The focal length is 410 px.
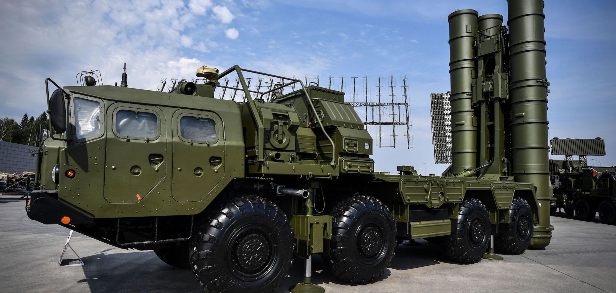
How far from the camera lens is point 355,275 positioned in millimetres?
6328

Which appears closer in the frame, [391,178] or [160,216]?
[160,216]

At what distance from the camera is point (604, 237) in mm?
13438

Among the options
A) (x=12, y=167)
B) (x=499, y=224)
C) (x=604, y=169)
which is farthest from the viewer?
(x=12, y=167)

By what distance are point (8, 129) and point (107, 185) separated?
228 feet

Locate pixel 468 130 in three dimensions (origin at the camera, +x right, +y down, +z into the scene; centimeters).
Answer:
(476, -47, 1205)

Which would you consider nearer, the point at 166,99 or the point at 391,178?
the point at 166,99

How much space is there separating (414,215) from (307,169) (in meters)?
2.75

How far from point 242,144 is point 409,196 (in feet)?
11.4

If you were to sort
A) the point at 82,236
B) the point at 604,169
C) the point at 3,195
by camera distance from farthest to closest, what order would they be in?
the point at 3,195, the point at 604,169, the point at 82,236

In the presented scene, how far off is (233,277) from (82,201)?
194cm

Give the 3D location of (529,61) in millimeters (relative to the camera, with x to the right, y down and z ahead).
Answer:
(6020, -2323, 11039)

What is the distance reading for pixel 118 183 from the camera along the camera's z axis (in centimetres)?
469

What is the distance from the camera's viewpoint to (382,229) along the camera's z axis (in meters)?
6.85

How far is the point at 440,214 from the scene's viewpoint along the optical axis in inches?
323

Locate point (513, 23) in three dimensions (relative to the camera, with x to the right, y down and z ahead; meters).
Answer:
(5.79, -3.47, 11.42)

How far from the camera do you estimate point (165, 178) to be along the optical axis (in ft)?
16.3

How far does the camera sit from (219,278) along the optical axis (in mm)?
4883

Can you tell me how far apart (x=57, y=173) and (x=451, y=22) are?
1171cm

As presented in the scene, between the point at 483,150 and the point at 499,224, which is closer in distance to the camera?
the point at 499,224

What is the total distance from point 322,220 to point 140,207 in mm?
2541

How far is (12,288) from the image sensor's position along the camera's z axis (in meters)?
5.69

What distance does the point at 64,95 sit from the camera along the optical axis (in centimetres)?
472
